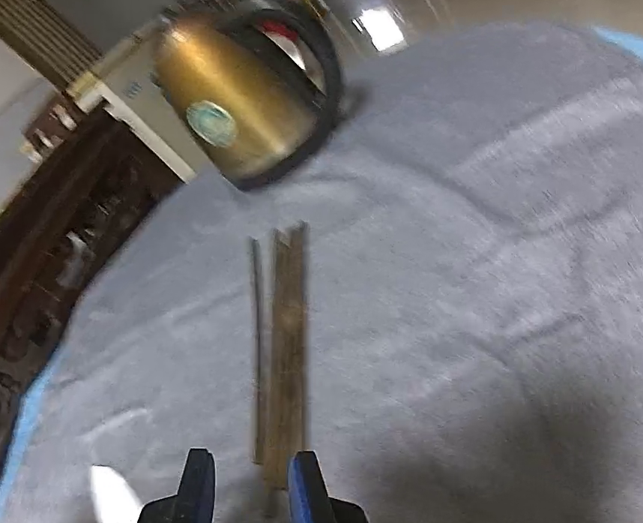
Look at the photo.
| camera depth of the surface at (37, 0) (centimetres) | 226.6 |
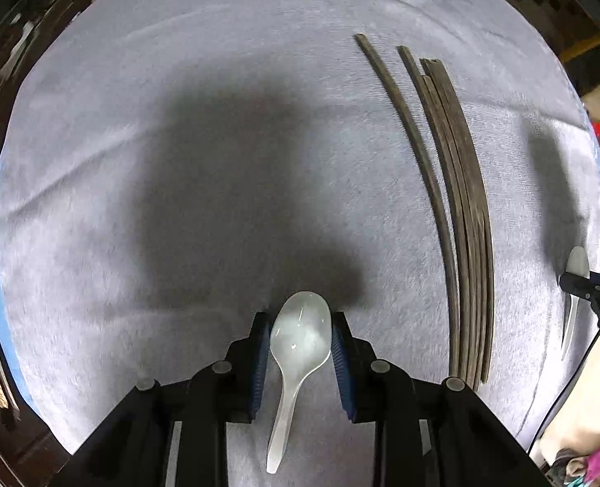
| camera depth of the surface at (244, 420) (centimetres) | 6.0 |
